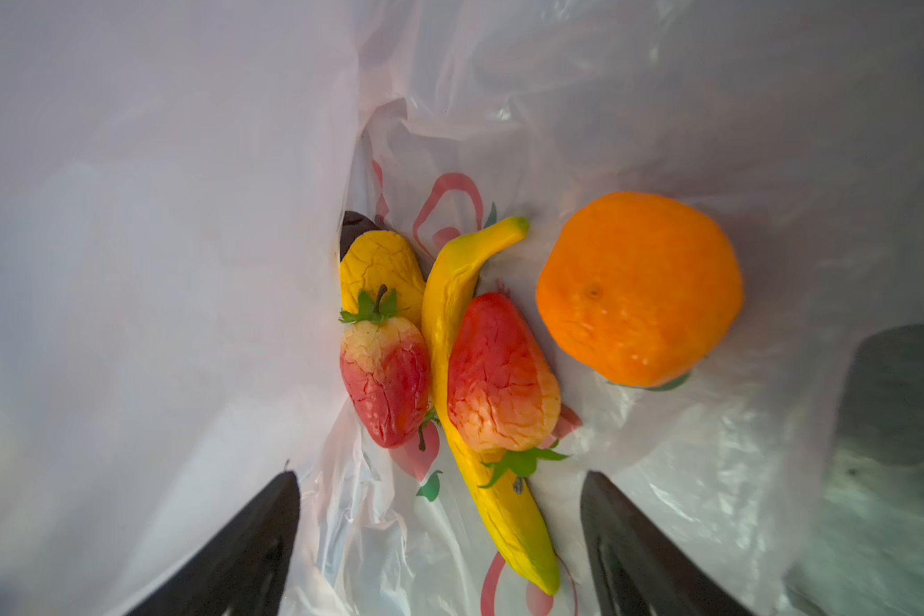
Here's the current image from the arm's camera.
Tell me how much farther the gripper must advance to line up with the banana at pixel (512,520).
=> approx. 5.2 centimeters
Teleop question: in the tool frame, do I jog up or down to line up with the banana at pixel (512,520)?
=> down
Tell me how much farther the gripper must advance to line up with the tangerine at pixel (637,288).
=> approx. 2.8 centimeters
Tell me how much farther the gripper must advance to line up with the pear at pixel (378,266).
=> approx. 15.0 centimeters
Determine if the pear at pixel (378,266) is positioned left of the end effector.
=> yes
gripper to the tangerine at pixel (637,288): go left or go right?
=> right
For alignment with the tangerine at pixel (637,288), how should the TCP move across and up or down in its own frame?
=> right: 5.6 centimeters, then up: 4.5 centimeters
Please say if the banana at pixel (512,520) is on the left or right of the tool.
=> right
